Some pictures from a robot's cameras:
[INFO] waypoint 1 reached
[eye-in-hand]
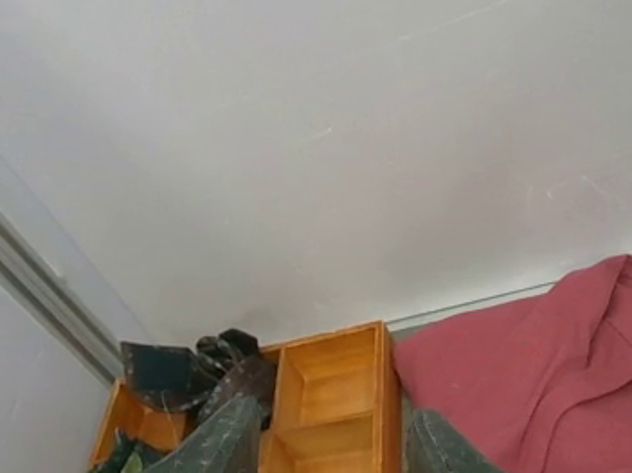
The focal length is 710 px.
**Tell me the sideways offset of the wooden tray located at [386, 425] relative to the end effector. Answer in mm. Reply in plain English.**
Close to 34 millimeters right.

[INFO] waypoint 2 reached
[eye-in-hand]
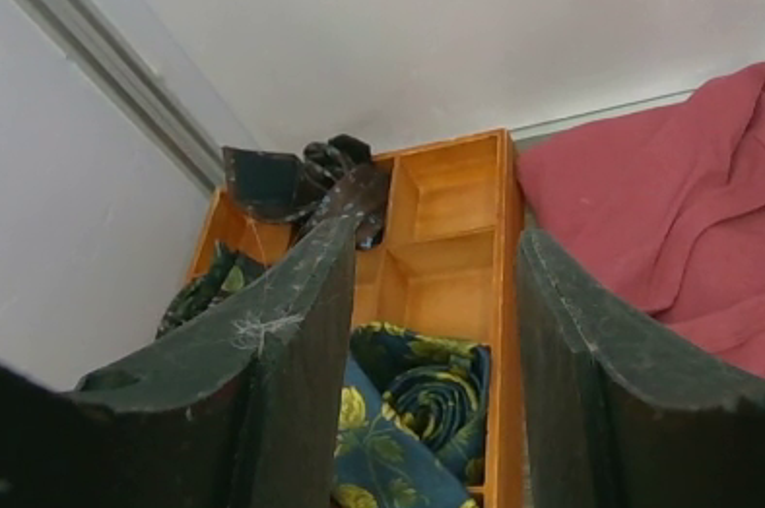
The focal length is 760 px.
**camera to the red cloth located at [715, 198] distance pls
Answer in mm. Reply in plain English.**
Estimated at 480 millimeters.

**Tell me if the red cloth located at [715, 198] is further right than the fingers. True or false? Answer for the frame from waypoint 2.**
true

